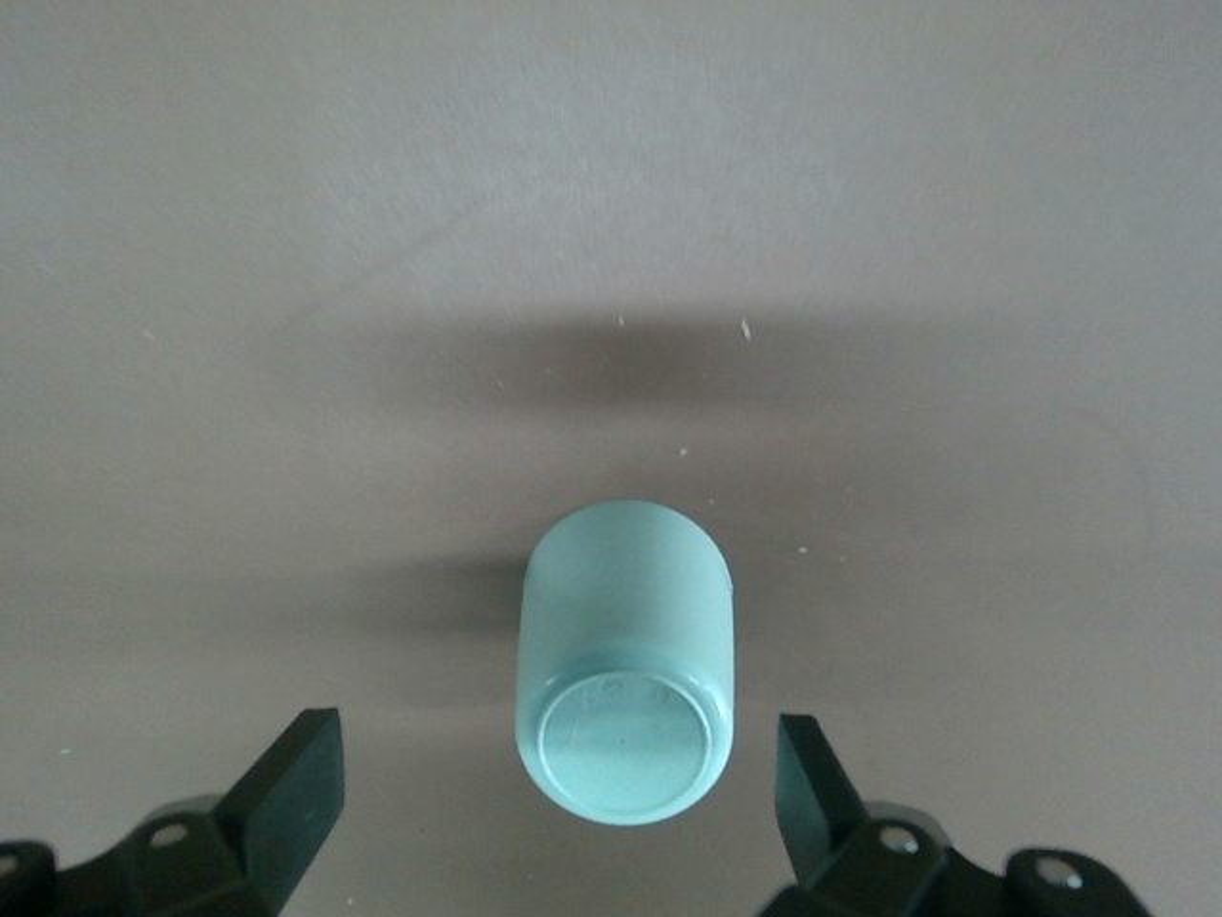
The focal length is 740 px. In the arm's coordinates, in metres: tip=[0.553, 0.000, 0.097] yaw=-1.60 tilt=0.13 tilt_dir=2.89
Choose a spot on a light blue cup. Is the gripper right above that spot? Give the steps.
Light blue cup: pixel (625, 644)
Going straight down, the gripper lands at: (572, 690)
Offset right in the picture ≈ 0.013 m
Offset up in the picture ≈ 0.007 m
Picture right, in the arm's axes = (cos(yaw), sin(yaw)) = (cos(-1.60), sin(-1.60)) = (-0.029, -1.000)
Picture up, in the arm's axes = (-sin(yaw), cos(yaw)) = (1.000, -0.029)
Move = offset right * picture right + offset up * picture up = 0.013 * (-0.029, -1.000) + 0.007 * (1.000, -0.029) = (0.007, -0.013) m
Goal = tip + move = (0.553, 0.000) + (0.007, -0.013) = (0.560, -0.013) m
Distance to move = sqrt(0.007^2 + (-0.013)^2) = 0.015 m
Lined up (within 0.02 m)? 0.015 < 0.02, so yes
